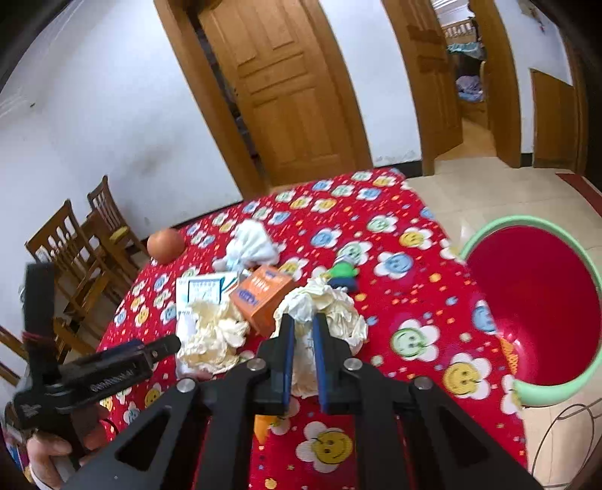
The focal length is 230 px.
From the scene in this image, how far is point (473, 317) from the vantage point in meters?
0.148

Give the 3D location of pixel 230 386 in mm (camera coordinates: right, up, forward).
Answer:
(-23, -40, 64)

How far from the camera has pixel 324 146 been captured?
1.569 m

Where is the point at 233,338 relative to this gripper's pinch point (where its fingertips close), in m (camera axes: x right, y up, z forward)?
(-0.058, -0.027, 0.048)

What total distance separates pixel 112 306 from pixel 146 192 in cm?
103.1

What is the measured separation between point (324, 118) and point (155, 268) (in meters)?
1.506

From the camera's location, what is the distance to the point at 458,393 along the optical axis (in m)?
0.113

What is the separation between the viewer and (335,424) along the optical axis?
0.428ft

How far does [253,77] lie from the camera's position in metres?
1.292

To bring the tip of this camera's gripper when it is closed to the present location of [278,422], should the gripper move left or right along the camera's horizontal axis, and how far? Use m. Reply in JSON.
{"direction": "left", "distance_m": 0.019}

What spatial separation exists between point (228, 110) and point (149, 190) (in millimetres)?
975

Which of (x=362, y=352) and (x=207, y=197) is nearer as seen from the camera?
(x=362, y=352)

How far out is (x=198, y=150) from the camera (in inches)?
55.51

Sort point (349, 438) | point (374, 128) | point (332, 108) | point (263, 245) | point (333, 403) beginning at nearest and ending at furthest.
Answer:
point (333, 403) < point (349, 438) < point (263, 245) < point (374, 128) < point (332, 108)

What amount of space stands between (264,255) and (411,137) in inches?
57.55

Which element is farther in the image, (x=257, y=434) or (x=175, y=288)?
(x=175, y=288)

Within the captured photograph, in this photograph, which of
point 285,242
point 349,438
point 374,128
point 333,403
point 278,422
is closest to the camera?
point 333,403

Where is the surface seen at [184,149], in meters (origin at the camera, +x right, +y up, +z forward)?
(-0.868, 0.828, 1.401)

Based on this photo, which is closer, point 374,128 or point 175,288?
point 175,288

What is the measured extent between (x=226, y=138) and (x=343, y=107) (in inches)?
32.19

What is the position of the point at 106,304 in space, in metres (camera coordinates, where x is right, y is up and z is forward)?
(-1.602, -0.347, 1.368)

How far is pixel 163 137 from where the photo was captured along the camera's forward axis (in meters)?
1.317

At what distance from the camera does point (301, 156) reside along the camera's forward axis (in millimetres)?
1687

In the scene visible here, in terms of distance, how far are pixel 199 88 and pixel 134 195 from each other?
1203mm

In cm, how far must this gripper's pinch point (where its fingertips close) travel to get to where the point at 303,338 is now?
0.8

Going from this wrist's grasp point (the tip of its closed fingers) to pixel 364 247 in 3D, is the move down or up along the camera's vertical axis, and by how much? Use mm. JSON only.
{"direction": "up", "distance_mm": 52}

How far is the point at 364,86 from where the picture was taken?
1038 mm
